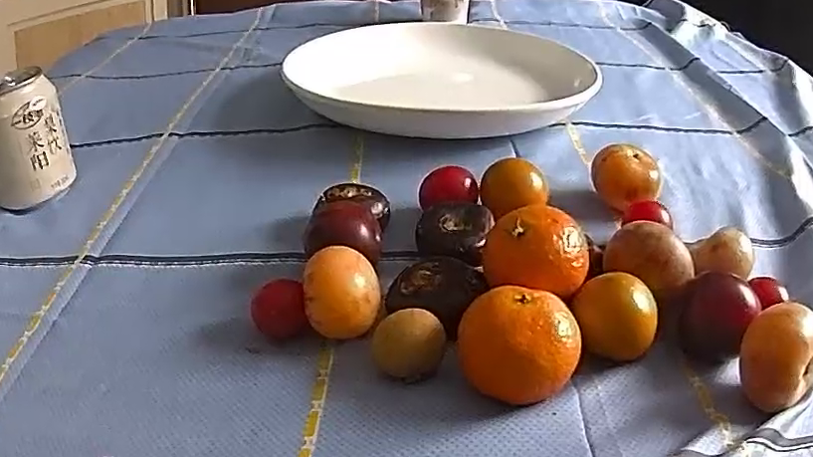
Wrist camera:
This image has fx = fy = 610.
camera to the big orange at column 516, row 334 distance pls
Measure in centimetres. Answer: approximately 21.7 centimetres
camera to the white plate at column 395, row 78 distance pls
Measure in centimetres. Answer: approximately 52.7 centimetres
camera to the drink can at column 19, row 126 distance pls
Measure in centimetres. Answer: approximately 34.1 centimetres
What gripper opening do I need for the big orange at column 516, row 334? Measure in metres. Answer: approximately 0.046 metres
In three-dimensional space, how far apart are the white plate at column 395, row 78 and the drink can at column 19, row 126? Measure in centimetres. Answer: approximately 32.3 centimetres
